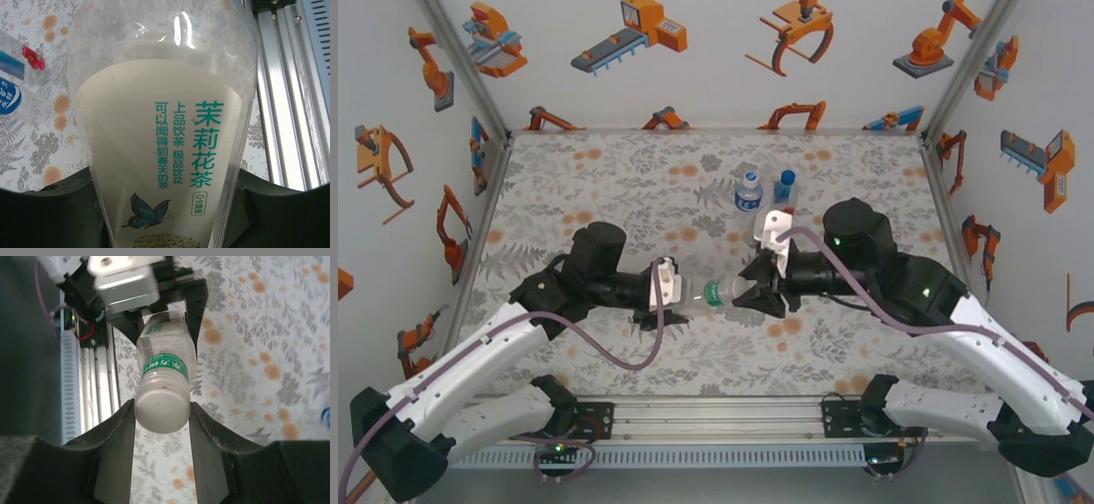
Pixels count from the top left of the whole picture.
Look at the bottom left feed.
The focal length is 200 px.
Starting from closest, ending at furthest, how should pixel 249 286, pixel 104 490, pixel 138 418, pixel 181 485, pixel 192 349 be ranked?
pixel 104 490 < pixel 138 418 < pixel 192 349 < pixel 181 485 < pixel 249 286

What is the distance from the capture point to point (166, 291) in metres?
0.193

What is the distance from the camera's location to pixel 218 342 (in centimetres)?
52.4

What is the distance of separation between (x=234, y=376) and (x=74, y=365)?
0.393 metres

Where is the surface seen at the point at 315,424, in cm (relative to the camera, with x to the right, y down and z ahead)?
(34.5, 10.5, 46.3)

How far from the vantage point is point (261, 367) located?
505 mm

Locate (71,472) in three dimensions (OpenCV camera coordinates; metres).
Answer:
(-0.022, 0.022, 0.047)

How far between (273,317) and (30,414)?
0.661m

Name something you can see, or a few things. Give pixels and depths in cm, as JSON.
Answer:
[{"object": "white cap", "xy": [161, 411], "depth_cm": 14.2}]

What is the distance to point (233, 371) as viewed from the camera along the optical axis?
1.639ft

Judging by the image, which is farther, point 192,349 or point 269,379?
point 269,379

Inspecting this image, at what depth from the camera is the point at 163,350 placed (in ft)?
0.625

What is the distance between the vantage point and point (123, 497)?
3.63 inches

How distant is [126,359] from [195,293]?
1.112ft

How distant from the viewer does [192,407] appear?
0.419 ft

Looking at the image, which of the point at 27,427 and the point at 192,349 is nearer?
the point at 192,349

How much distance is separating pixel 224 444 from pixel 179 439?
39.0 cm

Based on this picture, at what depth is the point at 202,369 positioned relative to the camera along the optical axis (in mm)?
500
